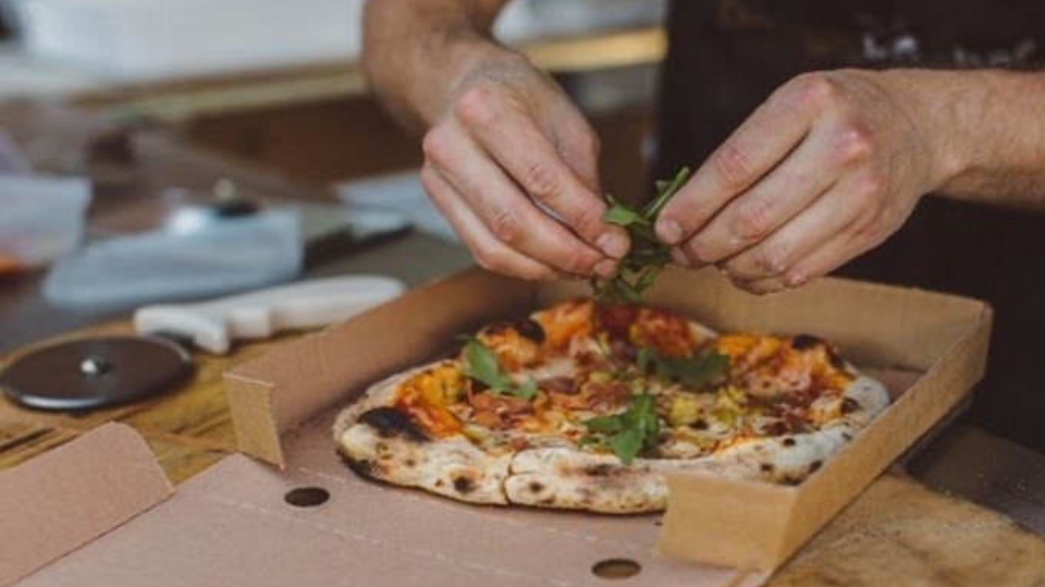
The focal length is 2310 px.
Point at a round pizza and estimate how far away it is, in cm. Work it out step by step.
Location: (606, 409)
Endpoints: (334, 427), (887, 395)
Size in the image = √((887 − 334)² + (427 − 395)²) = 554 px
Physical size ≈ 27.7 cm
Depth = focal length × physical size ÷ size in the image = 2310 × 27.7 ÷ 554 = 115.5 cm
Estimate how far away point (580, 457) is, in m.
1.08
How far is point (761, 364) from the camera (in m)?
1.21
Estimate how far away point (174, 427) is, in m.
1.20
